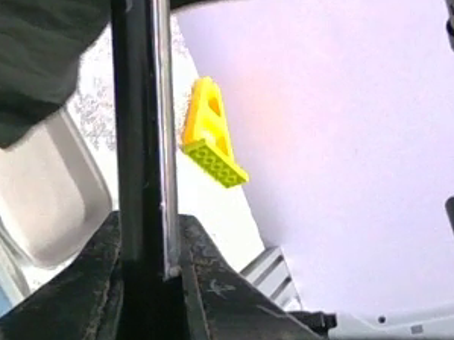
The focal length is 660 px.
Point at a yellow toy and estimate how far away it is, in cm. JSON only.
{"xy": [207, 143], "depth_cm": 75.4}
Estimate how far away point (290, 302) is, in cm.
84.7
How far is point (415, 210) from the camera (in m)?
0.792
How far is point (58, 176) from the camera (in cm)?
49.4
